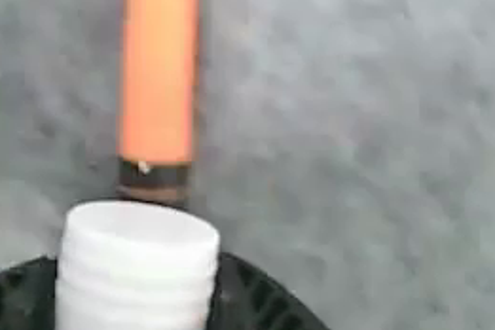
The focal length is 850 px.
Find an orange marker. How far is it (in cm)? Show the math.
Pixel: (160, 2)
Opposite edges: (122, 88), (194, 91)
Size in pixels = √((194 − 122)² + (91 − 88)²) = 72 px
Real size ≈ 1.1 cm
Depth = focal length × real size ÷ size in pixels = 850 × 1.1 ÷ 72 = 13.0 cm
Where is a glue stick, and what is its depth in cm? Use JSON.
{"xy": [135, 260], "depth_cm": 11.1}
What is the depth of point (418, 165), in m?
0.133
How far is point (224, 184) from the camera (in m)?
0.134
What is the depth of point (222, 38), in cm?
13.1
